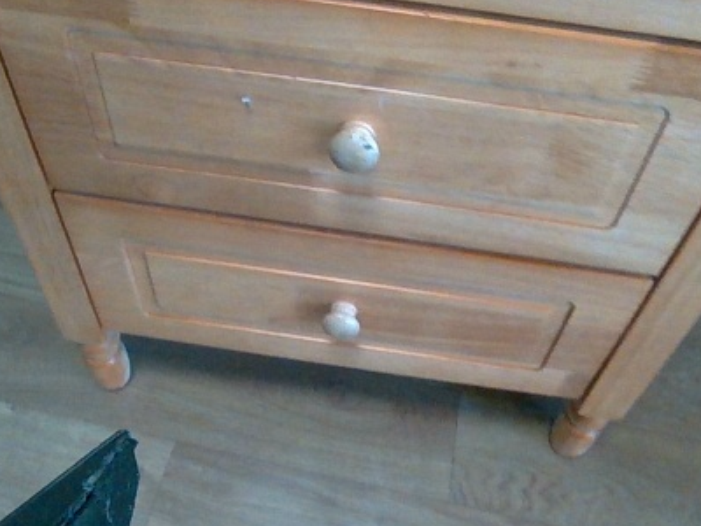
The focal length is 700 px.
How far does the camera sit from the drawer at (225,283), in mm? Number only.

473

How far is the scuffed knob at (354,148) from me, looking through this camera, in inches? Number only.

13.5

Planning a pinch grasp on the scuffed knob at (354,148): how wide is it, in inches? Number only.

1.0

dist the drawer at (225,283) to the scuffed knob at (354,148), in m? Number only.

0.169

